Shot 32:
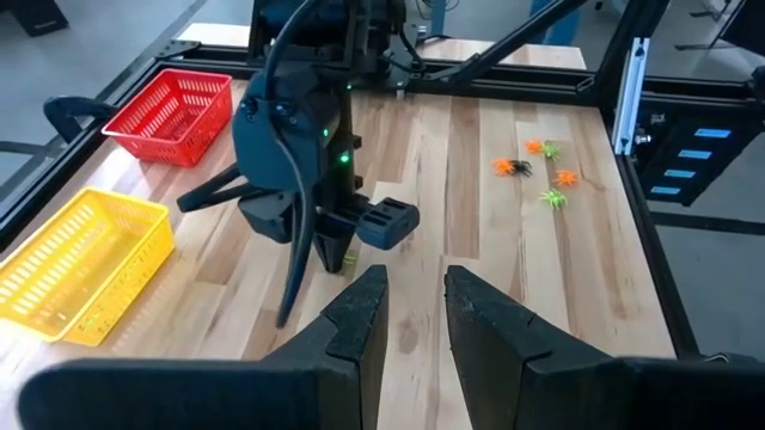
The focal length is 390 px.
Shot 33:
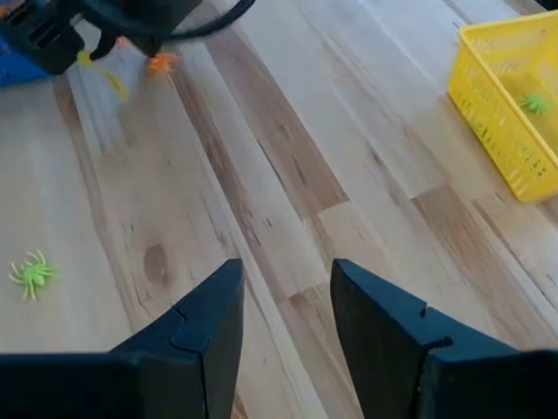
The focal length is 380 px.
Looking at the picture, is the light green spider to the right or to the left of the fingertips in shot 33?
left
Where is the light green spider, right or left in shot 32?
right
